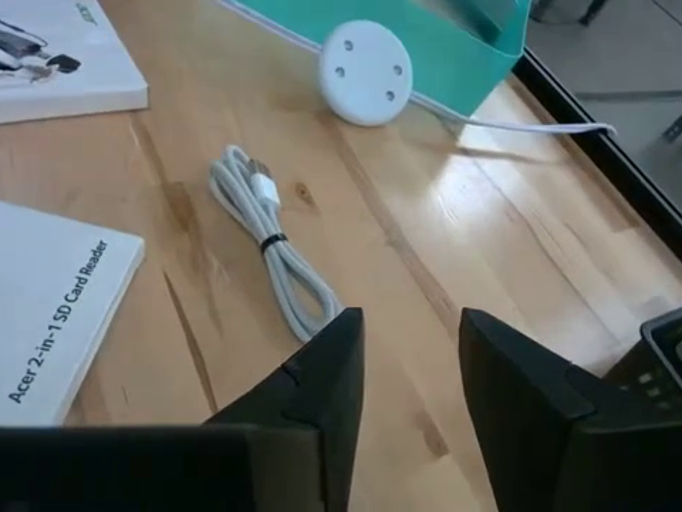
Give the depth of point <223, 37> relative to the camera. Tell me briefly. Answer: The z-distance from the camera to point <223, 37> is 32.9 cm.
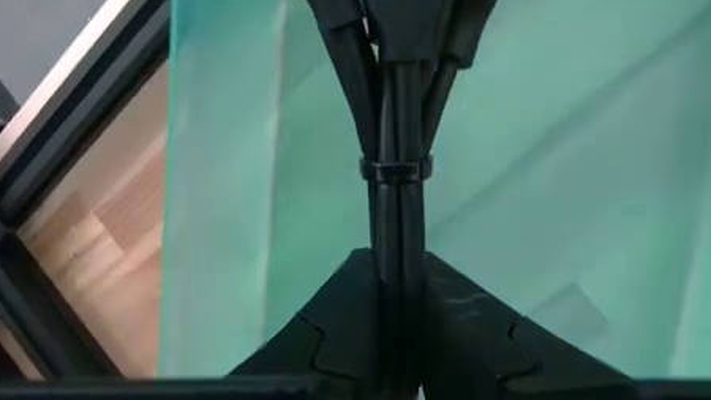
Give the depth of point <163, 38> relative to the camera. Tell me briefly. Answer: The z-distance from the camera to point <163, 38> is 22.3 cm.
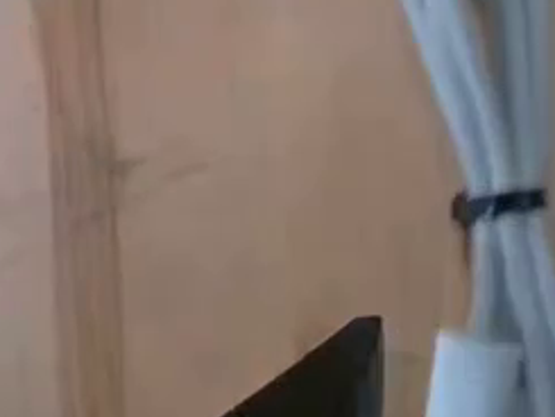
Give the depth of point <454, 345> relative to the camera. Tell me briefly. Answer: The z-distance from the camera to point <454, 345> is 11.1 cm.
